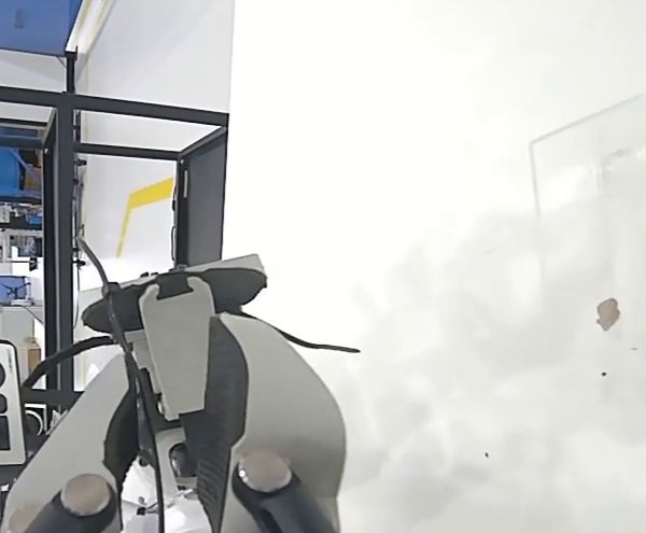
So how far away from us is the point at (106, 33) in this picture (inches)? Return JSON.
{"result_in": 140.5}
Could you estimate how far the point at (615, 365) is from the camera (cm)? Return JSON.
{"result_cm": 26.0}
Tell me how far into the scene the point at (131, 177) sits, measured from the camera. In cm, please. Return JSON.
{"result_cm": 297.2}
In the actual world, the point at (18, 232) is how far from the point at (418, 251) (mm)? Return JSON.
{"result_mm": 3845}
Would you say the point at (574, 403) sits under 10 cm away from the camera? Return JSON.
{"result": false}
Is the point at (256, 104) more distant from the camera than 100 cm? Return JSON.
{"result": false}
